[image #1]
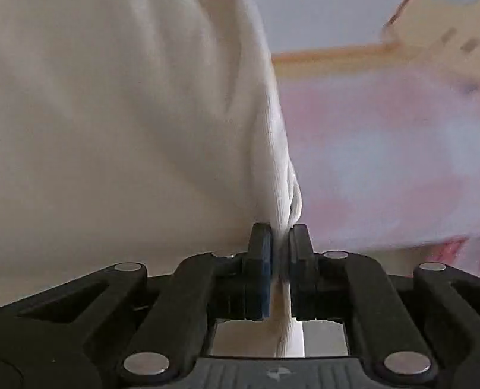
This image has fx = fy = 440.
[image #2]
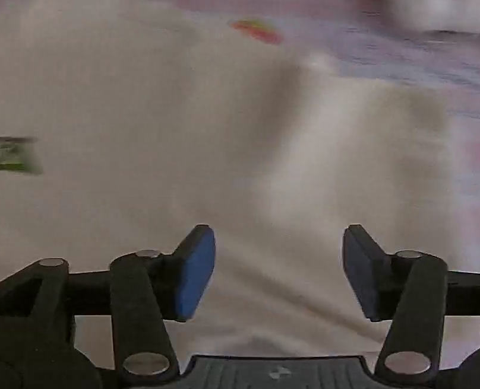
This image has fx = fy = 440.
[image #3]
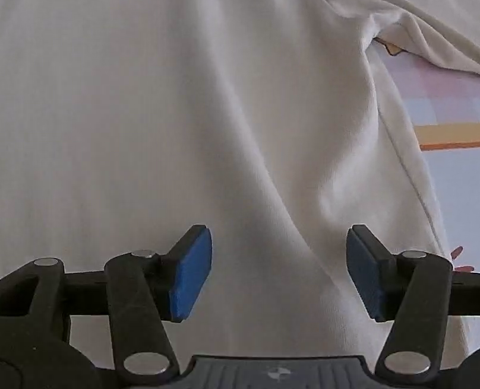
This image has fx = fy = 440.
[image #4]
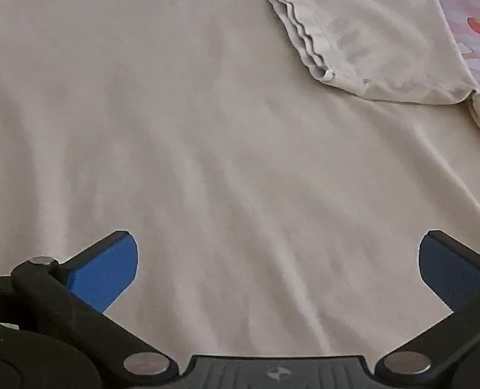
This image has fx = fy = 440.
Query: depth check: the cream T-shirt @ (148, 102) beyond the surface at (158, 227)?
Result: yes
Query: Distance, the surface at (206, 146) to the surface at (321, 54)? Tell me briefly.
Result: roughly 12.4 cm
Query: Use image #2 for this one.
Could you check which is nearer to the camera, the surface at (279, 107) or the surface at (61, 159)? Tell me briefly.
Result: The surface at (61, 159), by the look of it.
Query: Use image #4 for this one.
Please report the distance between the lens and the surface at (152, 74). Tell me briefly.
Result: Estimated at 29.5 cm.
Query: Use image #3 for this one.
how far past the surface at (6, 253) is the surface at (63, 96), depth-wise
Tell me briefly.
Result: Depth difference is 3.6 cm.
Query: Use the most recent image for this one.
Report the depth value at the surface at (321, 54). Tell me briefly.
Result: The depth is 31.7 cm.
